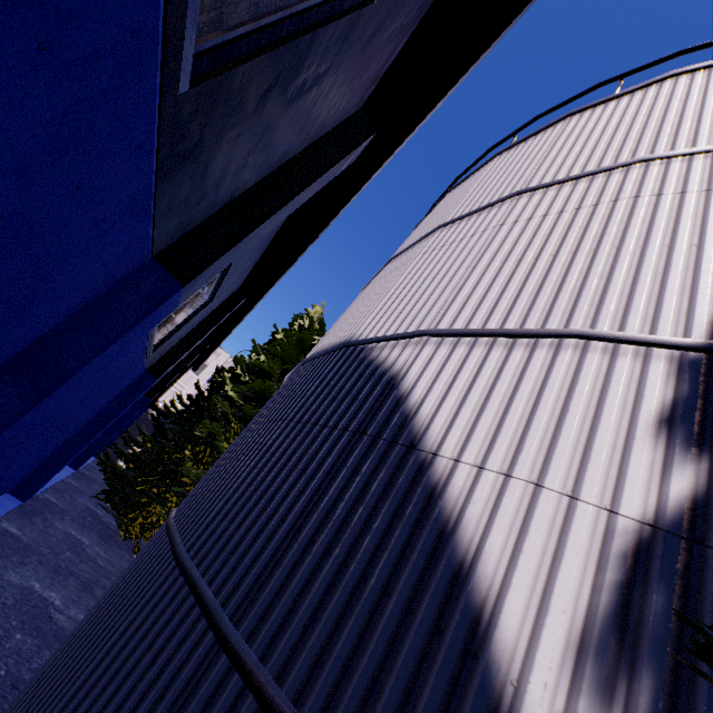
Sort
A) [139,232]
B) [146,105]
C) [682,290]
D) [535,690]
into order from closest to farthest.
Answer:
[535,690], [146,105], [682,290], [139,232]

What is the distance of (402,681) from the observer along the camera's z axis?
1.80 meters

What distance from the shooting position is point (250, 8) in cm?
253

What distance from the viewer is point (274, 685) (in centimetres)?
207

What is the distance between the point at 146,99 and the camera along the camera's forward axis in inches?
88.7

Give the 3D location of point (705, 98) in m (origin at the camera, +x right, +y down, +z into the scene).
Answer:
(4.71, -3.48, 4.80)

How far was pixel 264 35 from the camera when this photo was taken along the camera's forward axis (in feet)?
9.13

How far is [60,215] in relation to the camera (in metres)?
2.50

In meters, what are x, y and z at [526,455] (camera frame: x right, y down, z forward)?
(1.12, 0.65, 2.35)

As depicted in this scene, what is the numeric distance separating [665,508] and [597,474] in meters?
0.32

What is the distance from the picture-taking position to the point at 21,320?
3221mm

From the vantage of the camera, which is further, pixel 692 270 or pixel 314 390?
pixel 314 390

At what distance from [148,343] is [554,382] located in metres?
9.40

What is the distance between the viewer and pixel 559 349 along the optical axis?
284cm

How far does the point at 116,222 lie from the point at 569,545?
4127 mm

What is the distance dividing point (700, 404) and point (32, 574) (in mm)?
11603

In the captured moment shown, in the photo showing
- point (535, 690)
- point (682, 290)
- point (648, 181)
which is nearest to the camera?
point (535, 690)

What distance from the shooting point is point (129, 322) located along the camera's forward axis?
4242 millimetres

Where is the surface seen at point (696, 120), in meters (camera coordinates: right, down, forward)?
(4.28, -2.96, 4.48)

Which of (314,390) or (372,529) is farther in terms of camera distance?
(314,390)

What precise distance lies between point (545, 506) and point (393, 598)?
1.04 meters

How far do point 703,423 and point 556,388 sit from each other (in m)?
0.79
